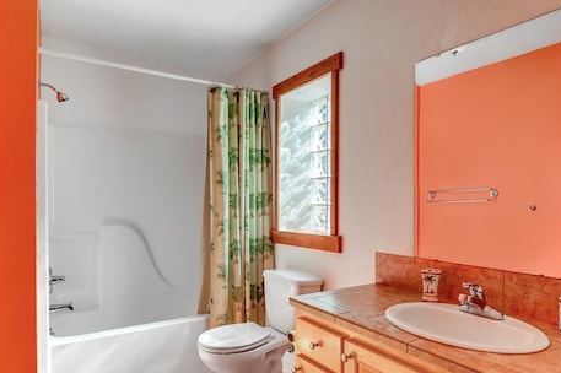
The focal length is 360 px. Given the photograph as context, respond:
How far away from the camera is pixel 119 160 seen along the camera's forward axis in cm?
315

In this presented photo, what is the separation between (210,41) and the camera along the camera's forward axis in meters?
2.81

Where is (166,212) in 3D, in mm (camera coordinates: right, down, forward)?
(-1083, 254, 3374)

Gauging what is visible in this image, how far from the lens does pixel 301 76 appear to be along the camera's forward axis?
2.47 metres

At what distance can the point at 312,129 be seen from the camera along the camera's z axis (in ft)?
8.20

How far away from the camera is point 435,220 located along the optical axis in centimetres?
160

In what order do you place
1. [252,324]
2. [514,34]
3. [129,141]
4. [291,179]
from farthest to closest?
1. [129,141]
2. [291,179]
3. [252,324]
4. [514,34]

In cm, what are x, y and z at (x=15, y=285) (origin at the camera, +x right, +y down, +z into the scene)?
(-138, 51, 183)

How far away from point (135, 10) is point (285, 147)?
4.41ft

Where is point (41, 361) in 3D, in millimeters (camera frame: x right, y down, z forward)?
(-1312, 960, 1914)

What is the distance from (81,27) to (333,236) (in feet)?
7.62

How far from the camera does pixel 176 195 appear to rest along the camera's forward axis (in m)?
3.43

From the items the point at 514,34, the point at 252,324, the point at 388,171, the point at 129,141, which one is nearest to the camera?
the point at 514,34

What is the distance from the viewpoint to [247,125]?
8.87 ft

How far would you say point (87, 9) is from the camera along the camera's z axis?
237cm

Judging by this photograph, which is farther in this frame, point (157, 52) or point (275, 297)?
point (157, 52)

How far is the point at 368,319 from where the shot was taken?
124cm

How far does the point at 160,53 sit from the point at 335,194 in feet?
6.53

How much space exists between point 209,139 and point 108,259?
1417 mm

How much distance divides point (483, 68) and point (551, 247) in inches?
29.1

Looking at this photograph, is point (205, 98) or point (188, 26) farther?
point (205, 98)

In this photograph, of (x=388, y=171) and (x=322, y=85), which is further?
(x=322, y=85)

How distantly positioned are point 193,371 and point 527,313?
2066mm
